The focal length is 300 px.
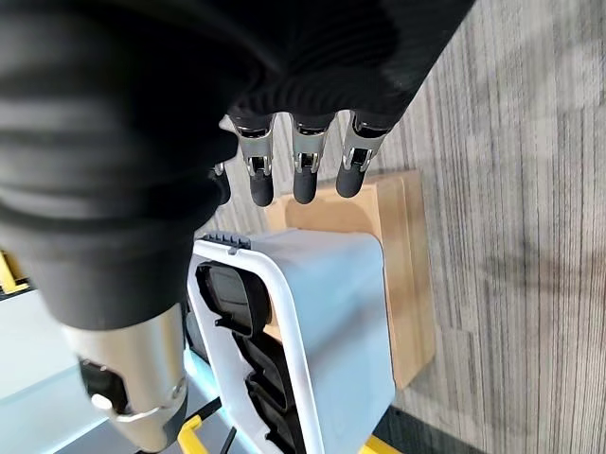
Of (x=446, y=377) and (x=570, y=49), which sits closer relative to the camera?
(x=570, y=49)

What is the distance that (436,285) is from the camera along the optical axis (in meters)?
0.60

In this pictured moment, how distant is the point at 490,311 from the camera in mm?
545

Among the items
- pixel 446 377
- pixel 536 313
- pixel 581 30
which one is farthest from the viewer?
pixel 446 377

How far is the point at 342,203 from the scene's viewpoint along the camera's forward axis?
1.673 ft

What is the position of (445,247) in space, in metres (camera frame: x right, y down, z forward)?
(0.292, 0.011, 0.559)

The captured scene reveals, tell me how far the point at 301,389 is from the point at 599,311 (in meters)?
0.45

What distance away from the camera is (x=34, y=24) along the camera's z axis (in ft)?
0.12

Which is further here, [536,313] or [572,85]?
[536,313]

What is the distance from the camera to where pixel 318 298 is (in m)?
0.38

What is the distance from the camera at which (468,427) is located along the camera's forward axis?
26.75 inches

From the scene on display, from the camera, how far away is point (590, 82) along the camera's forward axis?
345 mm

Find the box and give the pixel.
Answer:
(336,323)

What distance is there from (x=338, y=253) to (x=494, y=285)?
0.30m

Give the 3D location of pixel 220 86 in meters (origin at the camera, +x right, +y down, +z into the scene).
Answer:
(-0.012, -0.028, 0.053)

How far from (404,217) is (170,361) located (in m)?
0.50

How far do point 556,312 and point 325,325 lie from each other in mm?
382

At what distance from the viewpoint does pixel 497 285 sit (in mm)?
519
